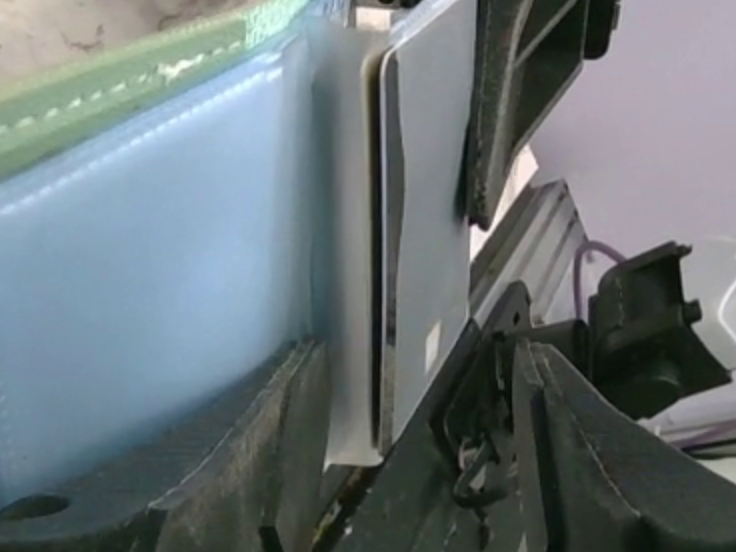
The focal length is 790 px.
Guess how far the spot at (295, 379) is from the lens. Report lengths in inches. 5in
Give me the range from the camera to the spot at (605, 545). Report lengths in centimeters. 8cm
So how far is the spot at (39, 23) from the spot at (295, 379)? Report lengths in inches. 8in
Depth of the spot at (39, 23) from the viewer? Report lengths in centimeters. 28cm
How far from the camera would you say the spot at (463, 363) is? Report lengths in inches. 19in
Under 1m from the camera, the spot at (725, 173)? yes
